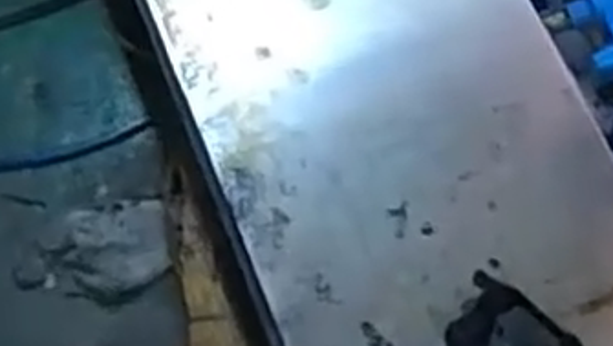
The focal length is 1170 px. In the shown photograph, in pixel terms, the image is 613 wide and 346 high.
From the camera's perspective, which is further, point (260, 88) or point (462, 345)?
point (260, 88)

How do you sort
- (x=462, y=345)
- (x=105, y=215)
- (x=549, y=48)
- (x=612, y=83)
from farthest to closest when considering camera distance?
(x=105, y=215) > (x=612, y=83) > (x=549, y=48) > (x=462, y=345)

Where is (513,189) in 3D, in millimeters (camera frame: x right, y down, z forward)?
(125, 10, 702)

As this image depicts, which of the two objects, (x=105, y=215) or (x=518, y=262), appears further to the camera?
(x=105, y=215)

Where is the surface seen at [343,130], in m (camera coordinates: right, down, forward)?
(0.023, -0.026, 0.726)

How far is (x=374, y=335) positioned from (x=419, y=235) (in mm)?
66

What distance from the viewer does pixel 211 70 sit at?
2.422ft

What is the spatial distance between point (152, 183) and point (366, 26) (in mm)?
818

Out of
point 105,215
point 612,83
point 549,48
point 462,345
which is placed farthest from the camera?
point 105,215

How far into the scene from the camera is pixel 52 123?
1.52 m

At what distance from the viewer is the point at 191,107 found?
28.95 inches

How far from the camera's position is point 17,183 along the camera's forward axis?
1.52 metres

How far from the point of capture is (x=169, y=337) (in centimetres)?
140.9

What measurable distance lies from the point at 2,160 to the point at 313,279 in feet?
3.00

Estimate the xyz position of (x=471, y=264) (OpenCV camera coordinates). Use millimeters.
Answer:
(97, 54, 683)

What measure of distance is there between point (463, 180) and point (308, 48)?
13.2cm

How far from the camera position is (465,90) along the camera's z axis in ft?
2.40

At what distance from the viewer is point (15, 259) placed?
1449mm

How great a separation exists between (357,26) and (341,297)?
7.12 inches

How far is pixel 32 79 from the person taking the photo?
1.62 metres

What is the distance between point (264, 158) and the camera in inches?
28.36

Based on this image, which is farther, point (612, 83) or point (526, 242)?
point (612, 83)

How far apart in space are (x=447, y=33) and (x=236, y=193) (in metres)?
0.17
